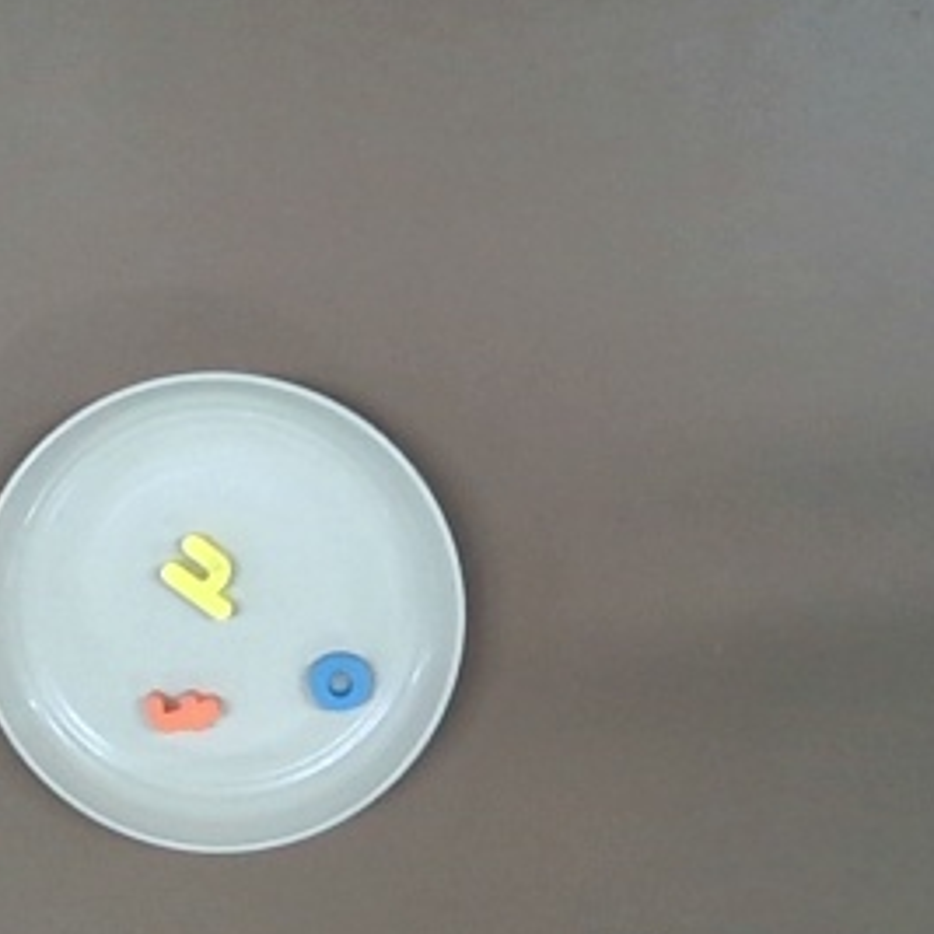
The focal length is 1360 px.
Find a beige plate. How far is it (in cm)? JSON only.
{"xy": [57, 704], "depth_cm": 56.7}
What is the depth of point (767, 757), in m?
0.573
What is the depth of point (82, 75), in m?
0.532
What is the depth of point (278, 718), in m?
0.569
